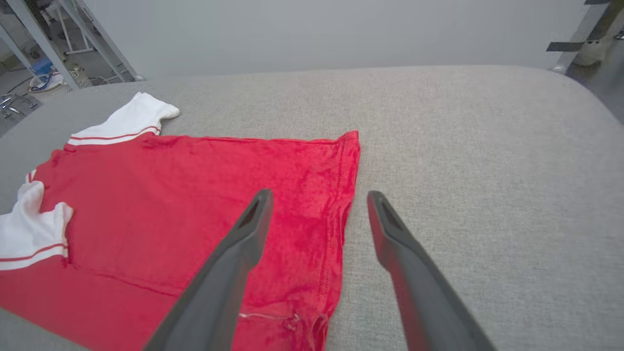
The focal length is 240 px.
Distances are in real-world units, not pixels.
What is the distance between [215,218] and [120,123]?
272 millimetres

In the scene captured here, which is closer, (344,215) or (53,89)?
(344,215)

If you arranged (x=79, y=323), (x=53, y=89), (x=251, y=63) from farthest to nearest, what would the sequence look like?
1. (x=53, y=89)
2. (x=251, y=63)
3. (x=79, y=323)

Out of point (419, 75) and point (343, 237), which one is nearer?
point (343, 237)

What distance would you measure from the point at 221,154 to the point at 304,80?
18.8 centimetres

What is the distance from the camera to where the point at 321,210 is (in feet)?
0.726

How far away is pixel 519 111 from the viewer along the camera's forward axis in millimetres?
277

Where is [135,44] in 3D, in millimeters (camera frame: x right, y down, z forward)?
(-523, -389, 697)

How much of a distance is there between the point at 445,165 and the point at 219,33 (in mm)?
642

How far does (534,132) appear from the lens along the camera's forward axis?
254 millimetres

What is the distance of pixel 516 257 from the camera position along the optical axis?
0.181 metres

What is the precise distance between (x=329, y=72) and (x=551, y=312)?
0.383 metres

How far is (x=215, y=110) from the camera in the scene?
35.3cm

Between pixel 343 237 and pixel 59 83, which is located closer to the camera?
pixel 343 237

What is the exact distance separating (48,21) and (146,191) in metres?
3.213

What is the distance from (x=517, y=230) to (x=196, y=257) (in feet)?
0.913

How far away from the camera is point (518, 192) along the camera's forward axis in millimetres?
212

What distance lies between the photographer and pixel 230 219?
0.230 m

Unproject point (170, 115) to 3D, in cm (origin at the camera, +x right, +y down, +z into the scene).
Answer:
(-20.8, -8.8, 35.3)

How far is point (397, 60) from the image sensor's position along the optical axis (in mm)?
582

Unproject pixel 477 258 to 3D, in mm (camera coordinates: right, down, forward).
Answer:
(131, 66, 184)

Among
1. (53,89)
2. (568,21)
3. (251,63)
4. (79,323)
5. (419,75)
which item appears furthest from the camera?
(53,89)

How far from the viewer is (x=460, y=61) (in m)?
0.553
